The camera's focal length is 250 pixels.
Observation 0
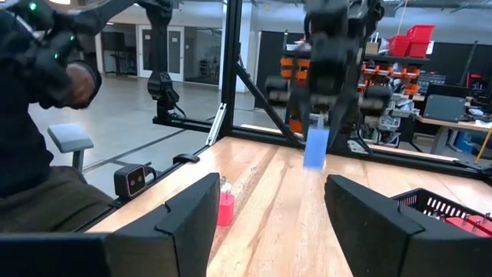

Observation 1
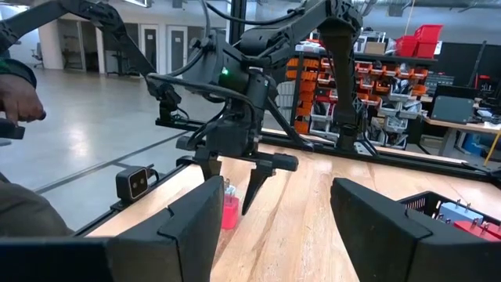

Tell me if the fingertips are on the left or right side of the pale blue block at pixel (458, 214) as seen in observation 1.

left

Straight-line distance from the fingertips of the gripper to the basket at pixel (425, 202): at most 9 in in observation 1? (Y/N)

N

